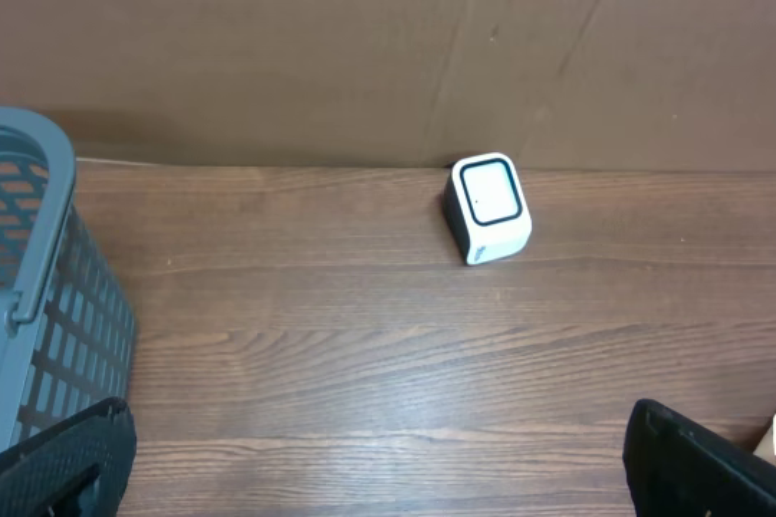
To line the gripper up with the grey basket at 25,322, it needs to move 22.3 centimetres left.
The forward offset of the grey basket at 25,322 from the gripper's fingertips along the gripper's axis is 17.5 centimetres.
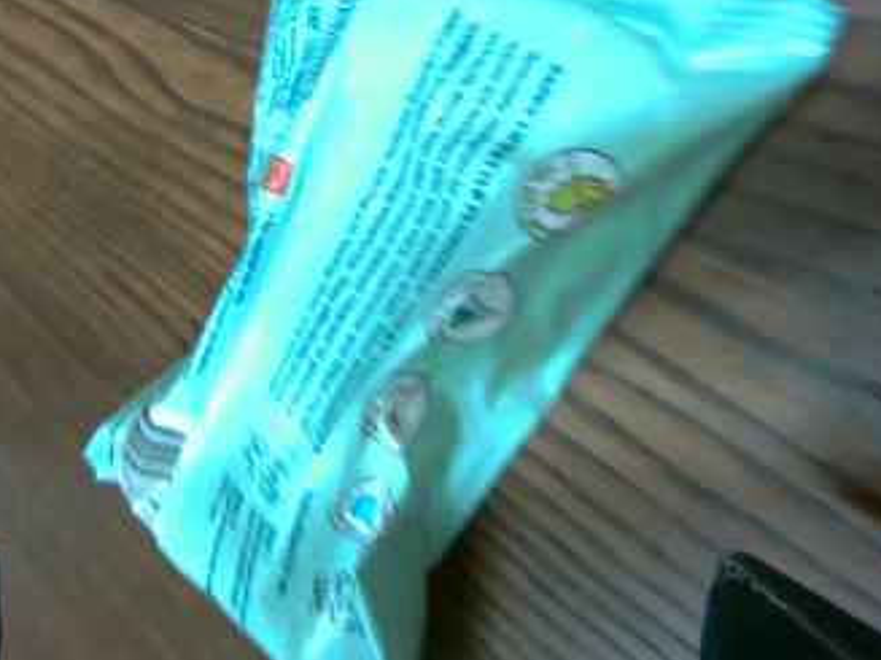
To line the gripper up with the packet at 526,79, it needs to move 2.3 centimetres right.
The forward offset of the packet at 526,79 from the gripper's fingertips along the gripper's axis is 4.2 centimetres.
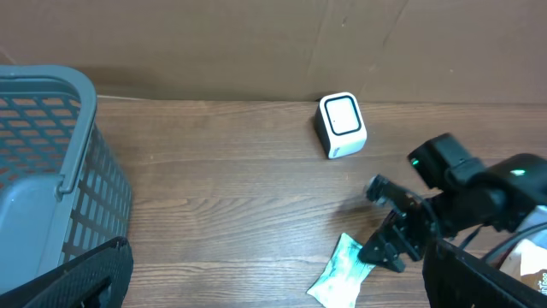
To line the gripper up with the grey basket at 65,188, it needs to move 22.2 centimetres left.
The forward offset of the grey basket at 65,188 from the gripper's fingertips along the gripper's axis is 17.4 centimetres.
